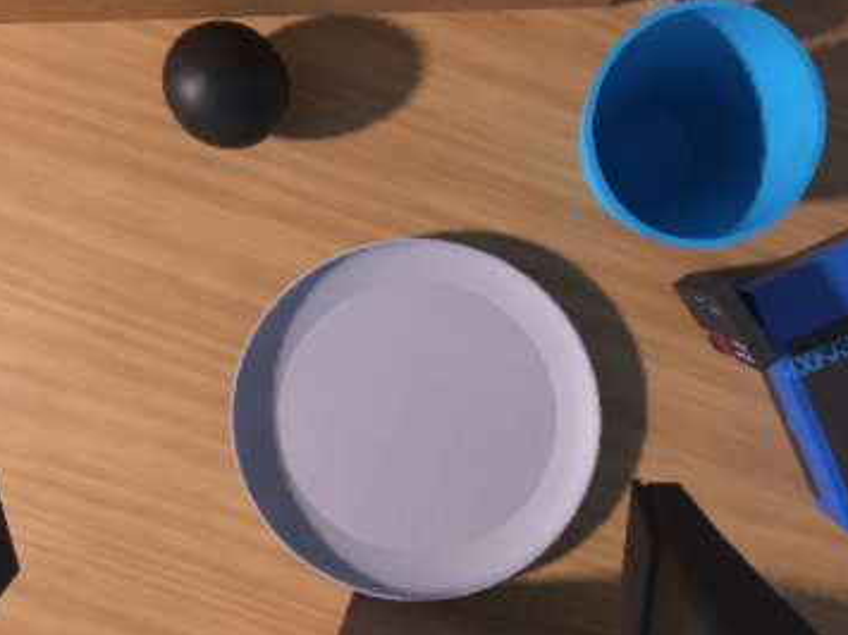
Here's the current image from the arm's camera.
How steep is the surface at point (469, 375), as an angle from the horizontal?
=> 0 degrees.
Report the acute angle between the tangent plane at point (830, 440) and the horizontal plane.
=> 1 degree.
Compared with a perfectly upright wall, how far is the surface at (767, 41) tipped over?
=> 4 degrees.
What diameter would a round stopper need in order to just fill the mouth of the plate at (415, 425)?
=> 15 centimetres.
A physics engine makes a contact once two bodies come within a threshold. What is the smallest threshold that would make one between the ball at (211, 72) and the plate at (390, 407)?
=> 5 centimetres.
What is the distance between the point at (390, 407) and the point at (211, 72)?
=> 14 centimetres.
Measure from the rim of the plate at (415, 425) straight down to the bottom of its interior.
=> 1 centimetre.
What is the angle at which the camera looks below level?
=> 83 degrees.
